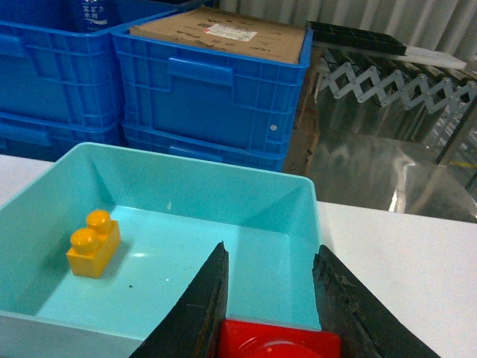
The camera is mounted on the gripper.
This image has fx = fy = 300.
> left or right of the jaws: the yellow brick at x=92, y=242
left
> Check the distance from my fingertips to the red block at x=279, y=344. (Unit: cm) Number only.
4
> How far forward of the tool tip is the yellow brick at x=92, y=242, along the tool axis, in cm? Number only.
17
